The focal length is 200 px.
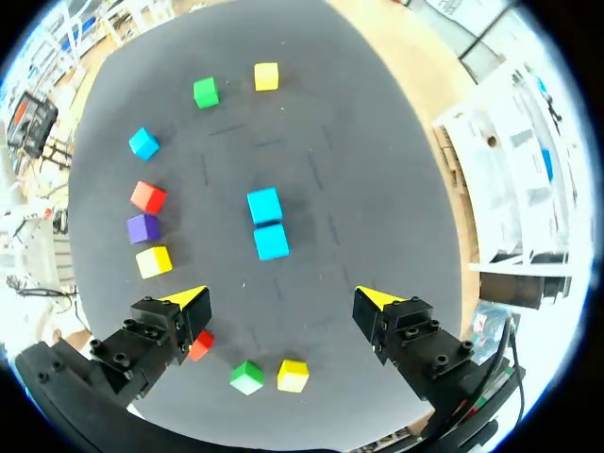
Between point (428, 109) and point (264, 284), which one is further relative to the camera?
point (428, 109)

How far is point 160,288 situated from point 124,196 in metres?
0.14

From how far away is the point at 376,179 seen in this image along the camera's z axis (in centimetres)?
24.1

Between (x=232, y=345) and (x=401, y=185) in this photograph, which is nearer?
(x=232, y=345)

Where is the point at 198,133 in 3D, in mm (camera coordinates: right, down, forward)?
(-122, -117, 233)

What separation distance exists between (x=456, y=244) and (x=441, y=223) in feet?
0.18

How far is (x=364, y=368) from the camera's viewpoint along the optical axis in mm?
216

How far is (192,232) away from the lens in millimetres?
221

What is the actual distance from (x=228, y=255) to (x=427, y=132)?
1.54 m

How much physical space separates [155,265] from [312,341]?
0.687 ft

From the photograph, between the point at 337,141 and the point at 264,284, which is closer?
the point at 264,284

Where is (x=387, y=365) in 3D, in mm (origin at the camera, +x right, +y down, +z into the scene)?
(152, 225, 218)

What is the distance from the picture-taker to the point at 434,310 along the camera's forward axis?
0.23m

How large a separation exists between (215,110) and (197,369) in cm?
36.8

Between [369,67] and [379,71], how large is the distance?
21 mm

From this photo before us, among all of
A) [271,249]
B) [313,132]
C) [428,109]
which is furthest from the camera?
[428,109]

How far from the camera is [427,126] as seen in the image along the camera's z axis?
1100mm

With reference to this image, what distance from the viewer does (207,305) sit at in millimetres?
90

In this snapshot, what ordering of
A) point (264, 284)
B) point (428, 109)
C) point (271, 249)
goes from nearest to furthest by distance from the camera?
point (271, 249), point (264, 284), point (428, 109)

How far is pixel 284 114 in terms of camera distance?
0.794ft

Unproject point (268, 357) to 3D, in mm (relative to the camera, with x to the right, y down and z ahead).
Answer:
(-26, 176, 211)

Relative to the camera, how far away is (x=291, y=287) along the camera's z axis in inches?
8.75

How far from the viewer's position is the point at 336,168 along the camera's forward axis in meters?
0.24
